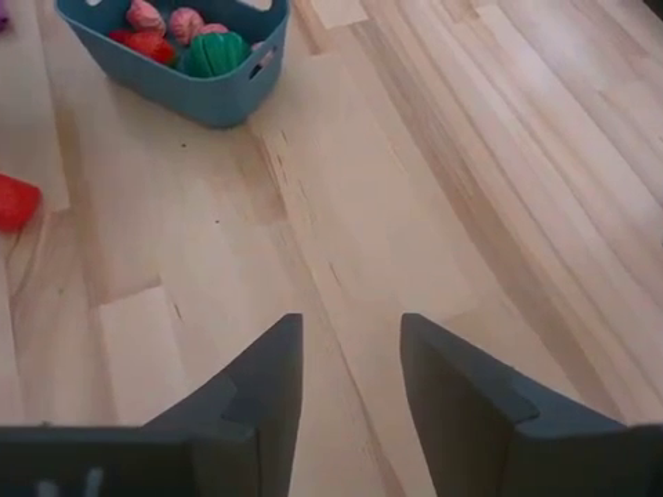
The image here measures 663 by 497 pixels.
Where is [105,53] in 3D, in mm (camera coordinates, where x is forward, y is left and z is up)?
(311, 160, 139)

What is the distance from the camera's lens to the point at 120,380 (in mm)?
260

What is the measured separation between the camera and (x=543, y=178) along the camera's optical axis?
34.0 cm

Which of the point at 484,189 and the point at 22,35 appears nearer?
the point at 484,189

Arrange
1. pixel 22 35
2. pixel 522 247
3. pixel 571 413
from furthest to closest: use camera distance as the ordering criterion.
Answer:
1. pixel 22 35
2. pixel 522 247
3. pixel 571 413

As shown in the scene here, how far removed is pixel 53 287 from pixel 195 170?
12.2 centimetres

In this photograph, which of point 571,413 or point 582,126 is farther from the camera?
point 582,126

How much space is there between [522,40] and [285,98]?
0.220 metres

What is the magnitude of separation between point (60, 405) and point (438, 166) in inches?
11.63

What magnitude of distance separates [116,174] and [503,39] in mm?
343

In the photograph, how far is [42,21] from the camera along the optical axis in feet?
1.251

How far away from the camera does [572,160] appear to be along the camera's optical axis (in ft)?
1.147

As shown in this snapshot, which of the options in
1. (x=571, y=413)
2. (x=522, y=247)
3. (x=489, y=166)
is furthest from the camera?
(x=489, y=166)

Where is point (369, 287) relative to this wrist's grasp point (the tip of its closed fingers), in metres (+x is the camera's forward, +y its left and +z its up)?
(0.185, -0.018, -0.006)

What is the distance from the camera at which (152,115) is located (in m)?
0.342

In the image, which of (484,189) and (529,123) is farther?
(529,123)

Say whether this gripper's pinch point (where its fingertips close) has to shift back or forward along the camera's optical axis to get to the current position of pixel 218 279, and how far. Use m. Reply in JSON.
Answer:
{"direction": "forward", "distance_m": 0.179}

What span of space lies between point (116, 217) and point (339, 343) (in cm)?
17.5

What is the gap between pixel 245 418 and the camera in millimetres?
58

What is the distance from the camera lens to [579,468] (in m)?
0.047

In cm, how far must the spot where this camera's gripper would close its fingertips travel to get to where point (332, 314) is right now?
17.8

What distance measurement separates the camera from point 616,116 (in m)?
0.371

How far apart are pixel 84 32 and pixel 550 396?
35.1 cm

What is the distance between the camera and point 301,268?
0.296 metres

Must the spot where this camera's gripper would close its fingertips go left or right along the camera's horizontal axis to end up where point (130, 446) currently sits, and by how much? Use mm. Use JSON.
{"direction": "left", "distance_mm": 22}

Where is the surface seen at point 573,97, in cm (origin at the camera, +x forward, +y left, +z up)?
(37.6, -20.0, 12.5)

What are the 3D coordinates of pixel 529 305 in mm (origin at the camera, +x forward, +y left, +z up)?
(298, -130, -38)
